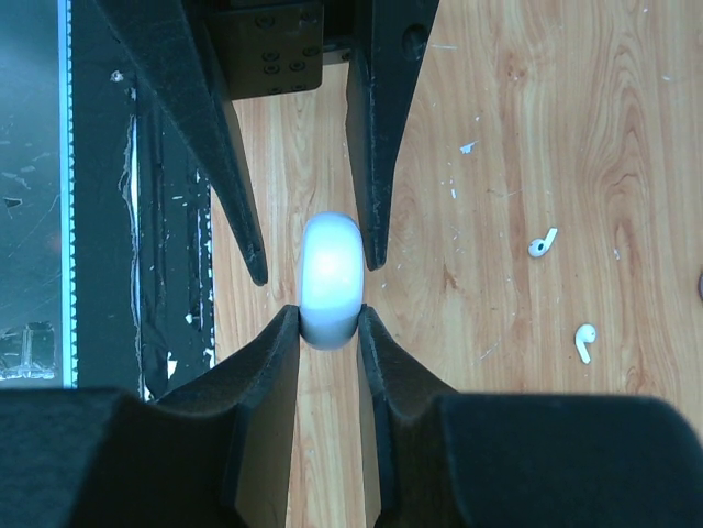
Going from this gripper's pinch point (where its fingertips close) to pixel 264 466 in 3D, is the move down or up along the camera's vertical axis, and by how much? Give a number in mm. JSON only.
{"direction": "down", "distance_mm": 20}

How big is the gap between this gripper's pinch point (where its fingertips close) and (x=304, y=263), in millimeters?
24

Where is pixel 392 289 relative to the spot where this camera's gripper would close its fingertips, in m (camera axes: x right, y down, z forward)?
(0.044, 0.005, 0.218)

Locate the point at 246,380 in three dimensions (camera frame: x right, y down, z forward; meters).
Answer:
(-0.020, 0.024, 0.085)

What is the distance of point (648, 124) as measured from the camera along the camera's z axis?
37.7cm

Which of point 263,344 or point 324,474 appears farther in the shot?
point 324,474

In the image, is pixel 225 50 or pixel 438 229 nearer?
pixel 225 50

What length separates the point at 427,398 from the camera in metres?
0.073

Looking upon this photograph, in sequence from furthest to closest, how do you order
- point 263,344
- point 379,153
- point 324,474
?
1. point 324,474
2. point 379,153
3. point 263,344

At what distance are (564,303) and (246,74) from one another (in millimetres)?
325

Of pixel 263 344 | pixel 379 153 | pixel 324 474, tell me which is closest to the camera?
pixel 263 344

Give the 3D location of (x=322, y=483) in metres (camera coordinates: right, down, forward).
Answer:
(-0.022, 0.187, 0.358)

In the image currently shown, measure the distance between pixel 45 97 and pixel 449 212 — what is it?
36.7 cm

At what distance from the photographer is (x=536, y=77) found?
378mm

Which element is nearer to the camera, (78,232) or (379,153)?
(379,153)

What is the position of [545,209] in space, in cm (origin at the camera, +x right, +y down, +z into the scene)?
(17.2, -4.5, 37.2)

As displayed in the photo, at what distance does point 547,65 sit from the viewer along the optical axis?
0.379 meters

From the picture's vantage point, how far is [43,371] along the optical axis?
35.8 cm

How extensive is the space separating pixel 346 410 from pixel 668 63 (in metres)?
0.420

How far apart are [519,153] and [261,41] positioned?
0.961 feet

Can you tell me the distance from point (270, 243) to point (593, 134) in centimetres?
30.1

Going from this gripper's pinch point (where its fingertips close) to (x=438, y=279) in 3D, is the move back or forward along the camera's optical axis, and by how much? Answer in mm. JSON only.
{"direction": "forward", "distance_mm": 219}

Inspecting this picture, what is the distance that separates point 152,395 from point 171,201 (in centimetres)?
16.5

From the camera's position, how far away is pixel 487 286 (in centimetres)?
36.8

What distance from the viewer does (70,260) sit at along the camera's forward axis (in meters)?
0.363

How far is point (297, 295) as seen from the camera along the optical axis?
0.366 m

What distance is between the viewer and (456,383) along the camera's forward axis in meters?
0.364
